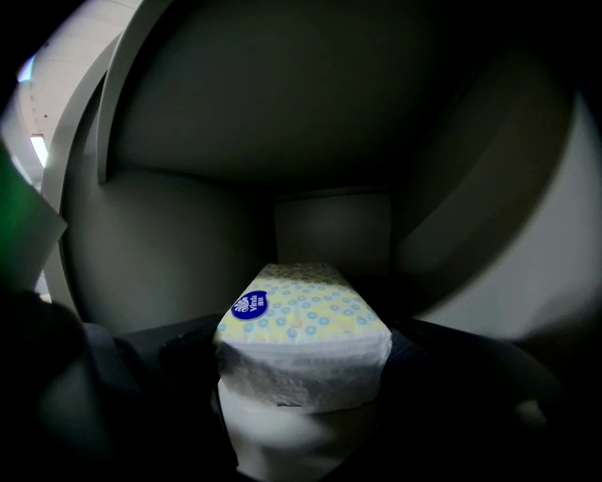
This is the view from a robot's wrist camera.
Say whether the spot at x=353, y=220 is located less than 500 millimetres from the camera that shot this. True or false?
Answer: true
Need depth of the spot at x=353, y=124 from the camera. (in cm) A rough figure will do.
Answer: Depth: 10 centimetres.
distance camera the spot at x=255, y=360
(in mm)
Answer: Close to 55 millimetres.
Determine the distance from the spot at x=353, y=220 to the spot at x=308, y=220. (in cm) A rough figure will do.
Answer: approx 10 centimetres
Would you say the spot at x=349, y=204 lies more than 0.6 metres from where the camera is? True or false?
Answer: false
